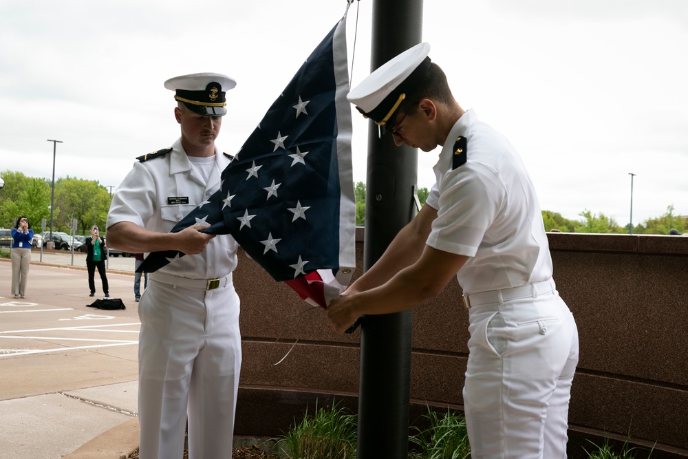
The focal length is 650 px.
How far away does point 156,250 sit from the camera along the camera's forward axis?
112 inches

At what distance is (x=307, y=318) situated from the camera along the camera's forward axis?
16.1 ft

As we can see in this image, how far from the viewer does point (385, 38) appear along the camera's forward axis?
303cm

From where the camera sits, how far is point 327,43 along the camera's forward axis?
9.95ft

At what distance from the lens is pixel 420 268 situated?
2289 mm

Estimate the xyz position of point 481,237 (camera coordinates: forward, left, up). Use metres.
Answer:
(2.19, -0.46, -0.03)

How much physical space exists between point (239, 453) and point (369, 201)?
223 centimetres

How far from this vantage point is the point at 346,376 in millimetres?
4855

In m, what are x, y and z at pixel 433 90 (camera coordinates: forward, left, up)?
(2.38, -0.33, 0.51)

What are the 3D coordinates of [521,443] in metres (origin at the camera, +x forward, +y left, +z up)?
(2.21, -0.60, -0.72)

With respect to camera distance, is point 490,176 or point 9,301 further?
point 9,301

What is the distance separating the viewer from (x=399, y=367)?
317cm

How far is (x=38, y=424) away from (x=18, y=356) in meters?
3.39

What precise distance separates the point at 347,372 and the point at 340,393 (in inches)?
6.5

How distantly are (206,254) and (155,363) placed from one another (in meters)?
0.54

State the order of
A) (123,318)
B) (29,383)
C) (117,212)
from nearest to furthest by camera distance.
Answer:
(117,212) → (29,383) → (123,318)

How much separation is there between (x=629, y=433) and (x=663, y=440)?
0.62 ft

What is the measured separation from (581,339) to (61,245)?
190 feet

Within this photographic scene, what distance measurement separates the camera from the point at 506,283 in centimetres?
233

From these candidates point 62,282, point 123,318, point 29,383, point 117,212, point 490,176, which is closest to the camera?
point 490,176

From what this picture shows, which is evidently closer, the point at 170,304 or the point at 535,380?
the point at 535,380

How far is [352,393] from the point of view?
473 cm

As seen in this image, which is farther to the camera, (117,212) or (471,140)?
(117,212)
